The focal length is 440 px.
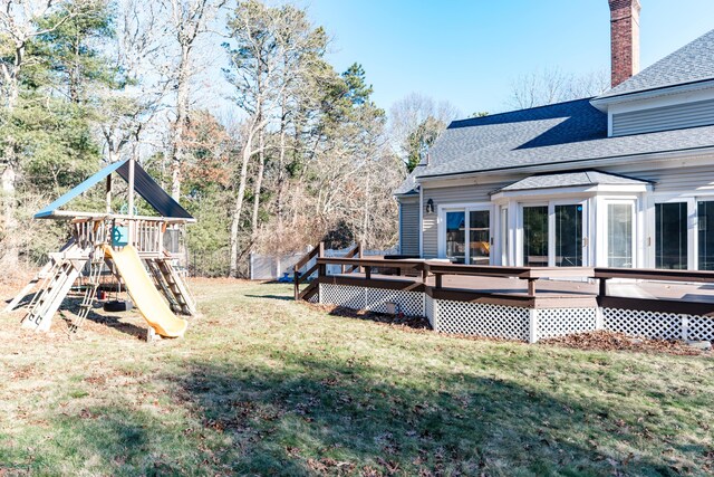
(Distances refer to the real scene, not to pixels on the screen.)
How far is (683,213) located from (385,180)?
714 inches

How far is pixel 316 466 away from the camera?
3.47 metres

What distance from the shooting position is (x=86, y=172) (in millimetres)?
18422

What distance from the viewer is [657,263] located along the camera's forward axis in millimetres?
10859

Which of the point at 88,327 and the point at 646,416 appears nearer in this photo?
the point at 646,416

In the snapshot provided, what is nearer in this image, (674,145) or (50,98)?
(674,145)

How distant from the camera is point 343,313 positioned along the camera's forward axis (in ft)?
34.1

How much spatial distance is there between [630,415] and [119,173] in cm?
1082

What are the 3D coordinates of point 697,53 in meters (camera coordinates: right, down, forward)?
(9.74, -5.29, 12.66)

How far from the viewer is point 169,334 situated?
24.5ft

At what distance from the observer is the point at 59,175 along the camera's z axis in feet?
60.1

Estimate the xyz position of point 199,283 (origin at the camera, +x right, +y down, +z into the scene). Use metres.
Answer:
(-6.50, 1.84, 18.23)

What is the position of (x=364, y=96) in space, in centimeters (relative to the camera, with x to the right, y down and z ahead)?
(47, -925, 2889)

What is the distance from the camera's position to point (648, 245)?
35.9 ft

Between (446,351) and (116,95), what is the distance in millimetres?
18833

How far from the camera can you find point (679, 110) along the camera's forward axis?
11.8 meters

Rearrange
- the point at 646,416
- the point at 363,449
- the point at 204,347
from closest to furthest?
the point at 363,449 → the point at 646,416 → the point at 204,347

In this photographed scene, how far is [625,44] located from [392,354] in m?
14.5

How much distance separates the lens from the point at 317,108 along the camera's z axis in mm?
26219

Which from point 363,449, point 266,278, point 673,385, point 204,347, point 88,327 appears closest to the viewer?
point 363,449

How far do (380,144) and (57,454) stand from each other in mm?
27001

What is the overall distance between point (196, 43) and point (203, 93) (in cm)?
225

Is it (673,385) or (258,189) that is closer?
(673,385)
